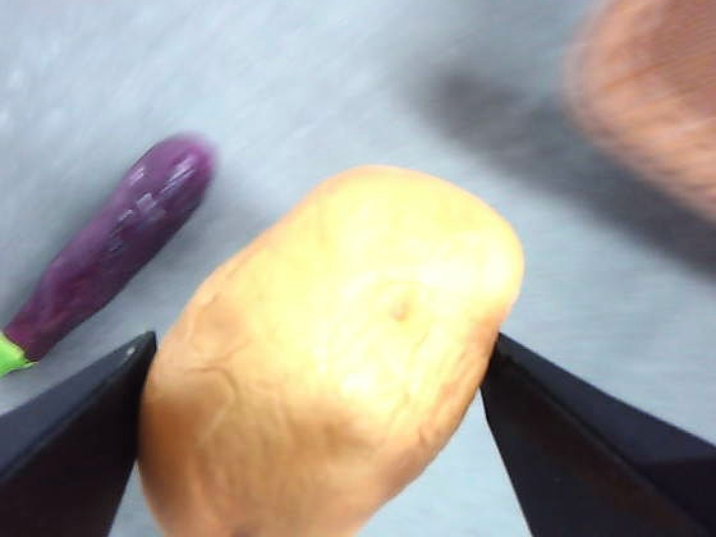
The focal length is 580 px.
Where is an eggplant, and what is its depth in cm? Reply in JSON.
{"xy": [163, 188], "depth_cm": 31.4}
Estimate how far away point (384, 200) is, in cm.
10.7
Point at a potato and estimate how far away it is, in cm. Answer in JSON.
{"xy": [320, 370], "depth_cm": 8.8}
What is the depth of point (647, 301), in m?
0.329
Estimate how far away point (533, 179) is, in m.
0.351
